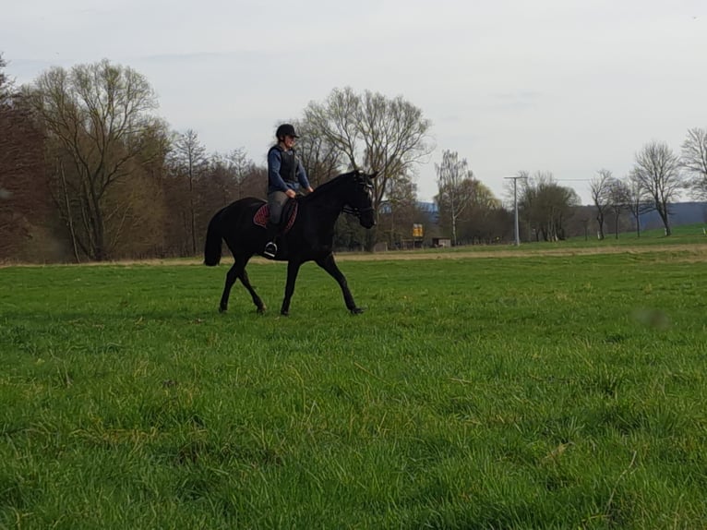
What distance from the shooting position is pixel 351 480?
10.7 feet

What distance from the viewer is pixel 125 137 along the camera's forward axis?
58.3m

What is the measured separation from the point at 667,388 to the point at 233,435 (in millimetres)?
3374

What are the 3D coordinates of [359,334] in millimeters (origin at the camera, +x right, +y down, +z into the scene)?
(80, 926, 8508)

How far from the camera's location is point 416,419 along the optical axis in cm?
433

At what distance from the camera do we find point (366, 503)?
10.0 feet

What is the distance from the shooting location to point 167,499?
3176 mm

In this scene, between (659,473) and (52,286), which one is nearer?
(659,473)

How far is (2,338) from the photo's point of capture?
881cm

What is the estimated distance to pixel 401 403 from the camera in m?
4.71

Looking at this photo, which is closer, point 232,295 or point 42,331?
point 42,331

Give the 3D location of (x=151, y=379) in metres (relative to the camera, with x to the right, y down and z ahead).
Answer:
(-1.81, 1.03, 5.75)

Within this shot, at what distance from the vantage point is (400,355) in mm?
6738

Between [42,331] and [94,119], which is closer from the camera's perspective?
[42,331]

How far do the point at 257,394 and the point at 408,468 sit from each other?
193cm

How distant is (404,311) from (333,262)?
1.59m

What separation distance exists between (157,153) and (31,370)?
56.9 m

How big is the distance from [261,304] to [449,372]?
6601 mm

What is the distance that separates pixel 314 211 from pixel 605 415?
24.4 ft

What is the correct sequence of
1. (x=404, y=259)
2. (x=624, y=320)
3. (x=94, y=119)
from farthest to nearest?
(x=94, y=119)
(x=404, y=259)
(x=624, y=320)

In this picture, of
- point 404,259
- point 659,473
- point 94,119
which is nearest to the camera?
point 659,473

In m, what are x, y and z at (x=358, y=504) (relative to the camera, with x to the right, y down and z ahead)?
(0.02, 1.14, 3.04)

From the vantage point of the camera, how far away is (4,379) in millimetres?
5902
